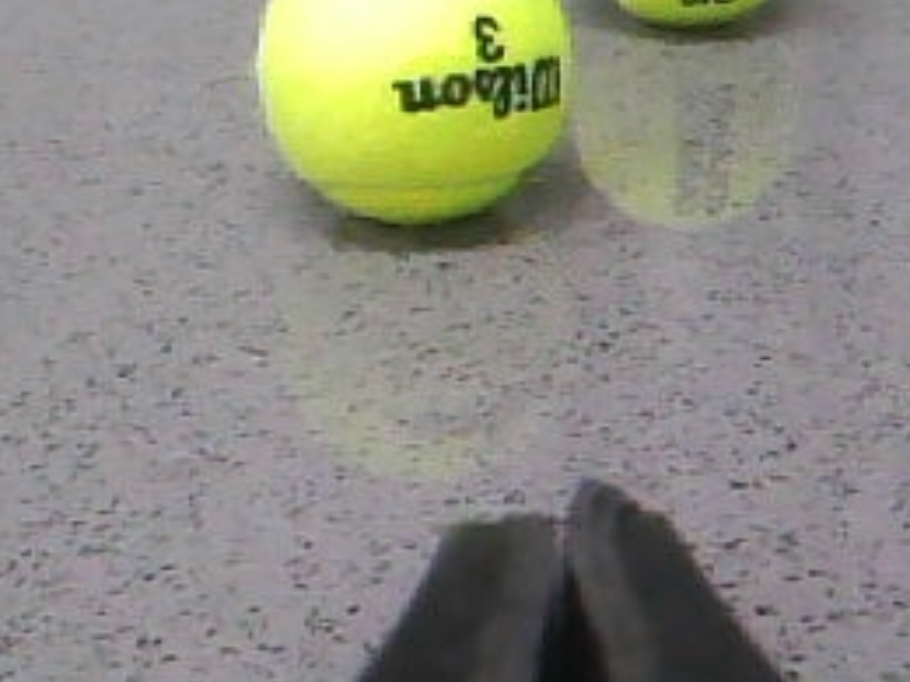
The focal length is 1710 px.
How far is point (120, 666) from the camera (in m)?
0.244
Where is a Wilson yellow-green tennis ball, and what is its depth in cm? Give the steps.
Pixel: (418, 68)
Edge pixels: (257, 66), (572, 66)
Apparent span = 572 - 257 = 315 px
Actual span ≈ 6.7 cm
Depth = focal length · actual span / apparent span = 1710 · 6.7 / 315 = 36.4 cm
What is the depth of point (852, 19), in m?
0.527
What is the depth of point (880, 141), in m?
0.431
